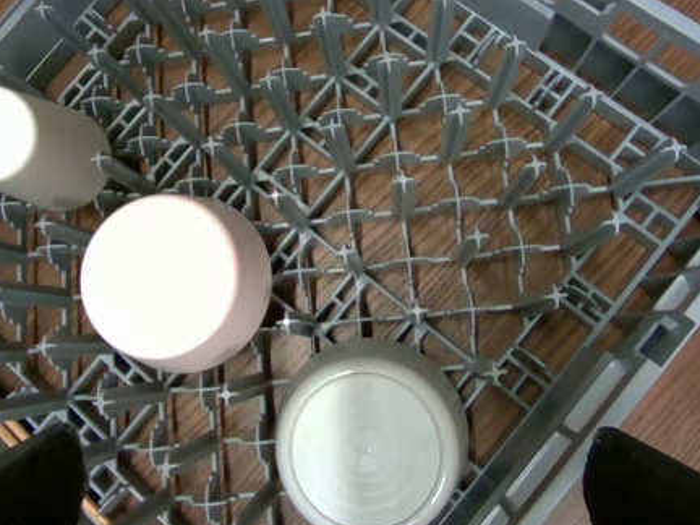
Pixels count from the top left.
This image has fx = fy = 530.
How far is the surface at (342,93) to the surface at (392,164)?

Approximately 6.8cm

what is distance of the surface at (392,164) to the camera

Approximately 38.5cm

what is the distance from camera to the surface at (342,93) minus the distance to the surface at (195,206)

Approximately 8.8cm

Guess how far the surface at (64,89) is from the lens.

Approximately 42.5cm

